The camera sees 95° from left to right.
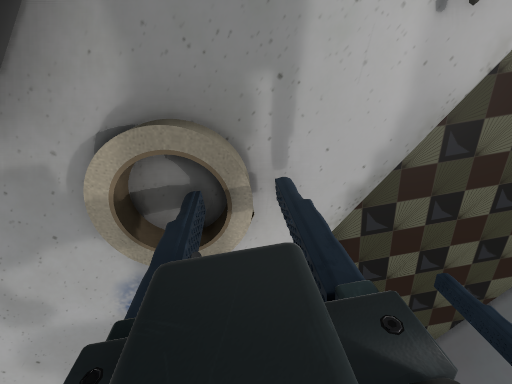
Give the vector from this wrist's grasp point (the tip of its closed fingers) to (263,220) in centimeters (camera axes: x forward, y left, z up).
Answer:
(3.6, -1.8, -2.3)

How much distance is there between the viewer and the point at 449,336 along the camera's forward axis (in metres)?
1.611

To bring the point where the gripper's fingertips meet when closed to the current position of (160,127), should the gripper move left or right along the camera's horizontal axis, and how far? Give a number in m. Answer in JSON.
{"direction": "left", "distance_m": 0.045}

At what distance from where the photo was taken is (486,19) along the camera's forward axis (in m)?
0.154

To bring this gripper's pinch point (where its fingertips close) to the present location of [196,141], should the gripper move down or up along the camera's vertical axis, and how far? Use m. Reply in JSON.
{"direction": "up", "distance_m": 0.033}

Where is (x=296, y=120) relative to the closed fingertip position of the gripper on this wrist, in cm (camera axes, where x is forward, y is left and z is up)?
(0.2, -4.1, 5.4)

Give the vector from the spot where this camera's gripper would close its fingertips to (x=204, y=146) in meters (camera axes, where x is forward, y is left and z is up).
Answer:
(-0.021, 0.021, 0.030)

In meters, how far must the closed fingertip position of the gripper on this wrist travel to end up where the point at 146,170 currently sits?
0.073

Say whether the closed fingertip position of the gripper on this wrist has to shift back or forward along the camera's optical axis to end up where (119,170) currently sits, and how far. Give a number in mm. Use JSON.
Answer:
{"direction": "back", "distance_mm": 19}

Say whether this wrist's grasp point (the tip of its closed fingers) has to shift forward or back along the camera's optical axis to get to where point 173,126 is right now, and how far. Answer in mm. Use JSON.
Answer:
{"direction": "back", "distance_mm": 27}

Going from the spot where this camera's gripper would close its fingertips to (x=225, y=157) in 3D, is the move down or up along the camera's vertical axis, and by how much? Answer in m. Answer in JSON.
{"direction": "up", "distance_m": 0.024}

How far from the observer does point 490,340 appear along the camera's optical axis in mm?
178

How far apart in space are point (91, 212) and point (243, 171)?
0.106 metres

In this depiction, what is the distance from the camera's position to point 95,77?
0.485 feet

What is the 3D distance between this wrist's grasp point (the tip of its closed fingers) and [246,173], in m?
0.016

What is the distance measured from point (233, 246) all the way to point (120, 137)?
10.6 centimetres

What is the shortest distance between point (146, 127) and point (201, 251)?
0.317 ft

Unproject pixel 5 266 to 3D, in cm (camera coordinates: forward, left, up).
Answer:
(20.0, 21.2, -6.3)

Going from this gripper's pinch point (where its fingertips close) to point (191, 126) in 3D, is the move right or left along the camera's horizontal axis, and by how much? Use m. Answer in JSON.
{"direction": "left", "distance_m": 0.030}

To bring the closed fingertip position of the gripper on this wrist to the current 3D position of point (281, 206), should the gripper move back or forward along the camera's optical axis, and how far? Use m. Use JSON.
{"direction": "back", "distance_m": 0.019}
